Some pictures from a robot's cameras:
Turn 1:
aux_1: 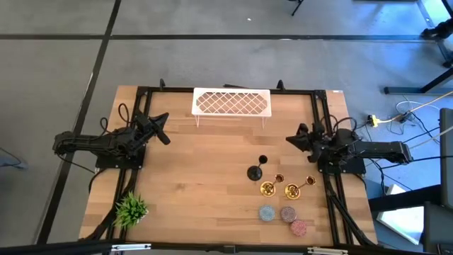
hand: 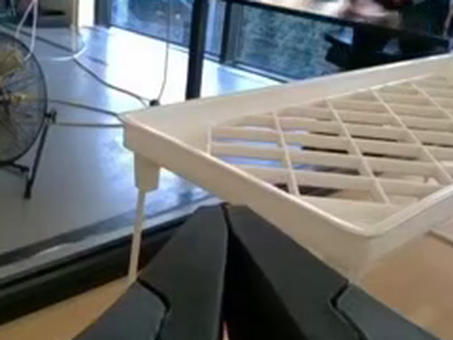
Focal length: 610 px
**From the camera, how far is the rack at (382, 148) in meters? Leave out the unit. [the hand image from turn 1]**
0.30

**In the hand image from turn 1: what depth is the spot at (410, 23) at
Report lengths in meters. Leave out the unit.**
2.12

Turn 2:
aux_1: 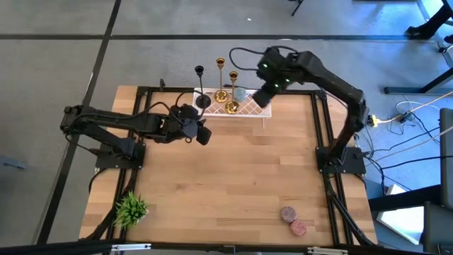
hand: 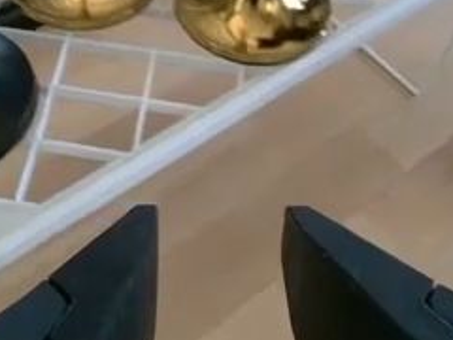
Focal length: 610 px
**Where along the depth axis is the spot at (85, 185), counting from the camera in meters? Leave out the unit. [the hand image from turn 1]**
2.47

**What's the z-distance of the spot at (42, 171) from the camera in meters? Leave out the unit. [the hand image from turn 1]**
2.55

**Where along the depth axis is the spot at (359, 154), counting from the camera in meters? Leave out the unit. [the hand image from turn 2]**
0.41

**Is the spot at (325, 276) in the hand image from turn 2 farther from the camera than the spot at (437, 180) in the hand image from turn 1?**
Nope.

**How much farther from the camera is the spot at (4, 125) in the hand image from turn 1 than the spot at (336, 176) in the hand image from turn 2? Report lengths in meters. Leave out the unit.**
1.99

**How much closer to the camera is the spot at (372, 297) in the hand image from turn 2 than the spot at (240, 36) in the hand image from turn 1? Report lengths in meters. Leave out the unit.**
4.36

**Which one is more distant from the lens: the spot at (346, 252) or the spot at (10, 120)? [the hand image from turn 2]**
spot at (10, 120)

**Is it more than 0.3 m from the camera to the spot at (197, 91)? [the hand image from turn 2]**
Yep.

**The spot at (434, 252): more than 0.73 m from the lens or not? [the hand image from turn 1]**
Nope.

